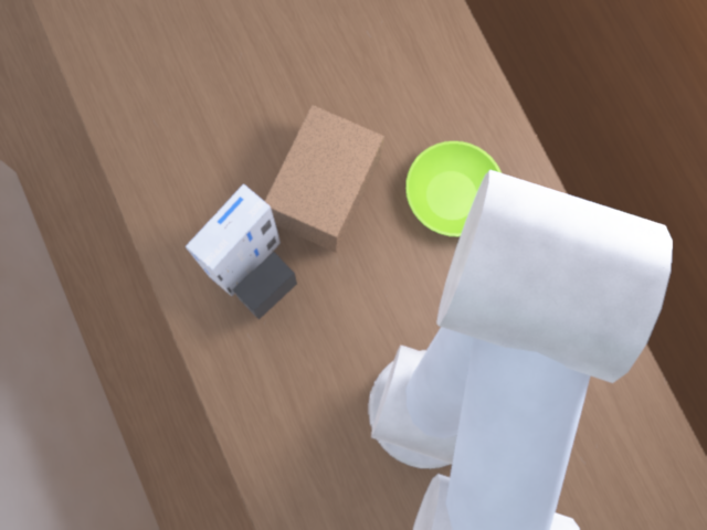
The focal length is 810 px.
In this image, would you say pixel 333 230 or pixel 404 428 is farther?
pixel 333 230

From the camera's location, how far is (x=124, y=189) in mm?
1058

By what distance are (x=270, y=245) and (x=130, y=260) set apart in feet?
3.261

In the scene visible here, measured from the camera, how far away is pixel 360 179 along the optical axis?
978 millimetres

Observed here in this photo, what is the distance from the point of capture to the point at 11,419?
1.234 m

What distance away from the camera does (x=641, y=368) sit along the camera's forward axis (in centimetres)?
103.0

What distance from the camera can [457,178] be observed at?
1.069 metres

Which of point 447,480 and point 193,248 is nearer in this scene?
point 447,480

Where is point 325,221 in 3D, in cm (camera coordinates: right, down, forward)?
(-3.3, -5.2, 96.6)

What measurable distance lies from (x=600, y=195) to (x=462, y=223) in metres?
0.463

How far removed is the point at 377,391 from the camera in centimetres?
98.1

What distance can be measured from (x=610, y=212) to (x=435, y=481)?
11.08 inches

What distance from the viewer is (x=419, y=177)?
1054 mm

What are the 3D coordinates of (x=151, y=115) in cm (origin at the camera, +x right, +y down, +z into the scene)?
(-26.7, -19.8, 107.9)

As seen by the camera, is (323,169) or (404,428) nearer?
(404,428)

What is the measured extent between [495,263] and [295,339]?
57.6 centimetres

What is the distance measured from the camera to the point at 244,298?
3.141 ft

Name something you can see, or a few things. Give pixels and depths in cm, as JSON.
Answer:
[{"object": "box", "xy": [265, 285], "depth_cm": 96.1}, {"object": "bowl", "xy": [446, 184], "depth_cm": 106.7}]
